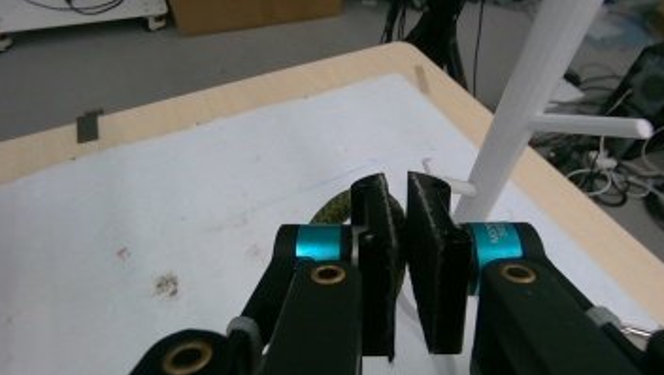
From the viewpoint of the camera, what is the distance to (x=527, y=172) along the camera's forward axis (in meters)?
0.429

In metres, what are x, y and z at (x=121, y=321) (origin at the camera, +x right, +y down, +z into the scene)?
(-0.155, 0.099, 0.308)

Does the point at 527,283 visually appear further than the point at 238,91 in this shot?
No

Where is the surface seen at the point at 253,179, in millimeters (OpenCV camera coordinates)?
(-75, -7, 404)

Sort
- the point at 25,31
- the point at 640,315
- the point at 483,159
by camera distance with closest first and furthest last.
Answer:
the point at 483,159
the point at 640,315
the point at 25,31

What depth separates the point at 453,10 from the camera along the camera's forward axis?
4.011 ft

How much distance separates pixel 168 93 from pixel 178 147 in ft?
3.950

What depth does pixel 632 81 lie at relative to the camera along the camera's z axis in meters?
1.259

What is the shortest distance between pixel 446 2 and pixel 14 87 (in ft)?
4.906

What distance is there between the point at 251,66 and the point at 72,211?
1.367m

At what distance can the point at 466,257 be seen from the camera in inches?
3.19

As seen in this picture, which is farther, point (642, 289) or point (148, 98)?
point (148, 98)

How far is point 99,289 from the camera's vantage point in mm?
325

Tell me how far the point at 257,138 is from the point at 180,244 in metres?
0.143

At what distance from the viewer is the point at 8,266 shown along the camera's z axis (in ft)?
1.103

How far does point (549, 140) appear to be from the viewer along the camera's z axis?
1.386 metres

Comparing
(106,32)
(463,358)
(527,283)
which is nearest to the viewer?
(527,283)

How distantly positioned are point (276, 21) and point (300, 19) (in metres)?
0.115

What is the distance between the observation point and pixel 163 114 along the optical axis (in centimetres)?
48.7

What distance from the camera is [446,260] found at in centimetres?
8.1

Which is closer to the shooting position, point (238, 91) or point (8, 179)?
point (8, 179)

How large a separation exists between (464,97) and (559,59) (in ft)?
1.250

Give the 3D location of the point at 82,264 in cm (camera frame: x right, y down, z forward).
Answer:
(-20.0, 6.2, 33.8)
